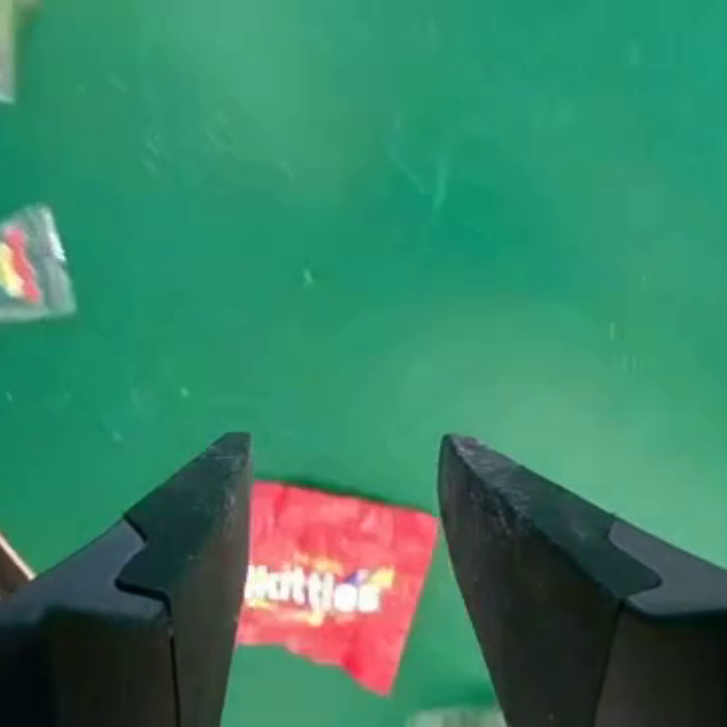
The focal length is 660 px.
Question: Quick one: fingertip distance to the shiny red candy packet near (340, 548)?
[A] 26.6 centimeters [B] 48.8 centimeters [C] 14.5 centimeters [D] 89.5 centimeters
Answer: [C]

